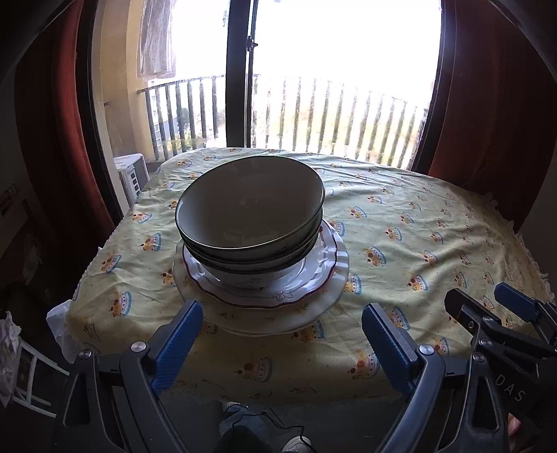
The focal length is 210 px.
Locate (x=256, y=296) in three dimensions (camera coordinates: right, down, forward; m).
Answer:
(-0.023, 0.048, 0.191)

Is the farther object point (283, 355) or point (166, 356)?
point (283, 355)

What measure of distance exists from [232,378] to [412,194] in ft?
1.87

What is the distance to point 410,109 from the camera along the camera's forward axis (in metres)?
0.61

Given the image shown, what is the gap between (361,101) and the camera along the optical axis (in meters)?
0.63

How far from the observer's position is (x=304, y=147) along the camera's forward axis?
79.1 centimetres

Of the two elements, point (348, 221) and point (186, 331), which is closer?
point (186, 331)

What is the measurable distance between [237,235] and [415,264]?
0.930ft

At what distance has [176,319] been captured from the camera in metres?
0.09

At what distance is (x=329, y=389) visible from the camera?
17.9 centimetres

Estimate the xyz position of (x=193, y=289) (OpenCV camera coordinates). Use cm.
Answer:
(-8.6, 4.5, 19.6)

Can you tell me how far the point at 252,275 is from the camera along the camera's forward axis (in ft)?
0.51

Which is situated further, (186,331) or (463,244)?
(463,244)

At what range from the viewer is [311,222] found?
145 mm

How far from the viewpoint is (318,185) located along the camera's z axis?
169 millimetres

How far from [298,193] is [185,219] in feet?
0.33

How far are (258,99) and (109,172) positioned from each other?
909 millimetres

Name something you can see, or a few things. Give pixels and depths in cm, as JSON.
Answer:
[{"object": "wider plain white plate", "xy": [334, 296], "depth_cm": 20.4}, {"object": "table", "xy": [435, 223], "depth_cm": 39.6}]
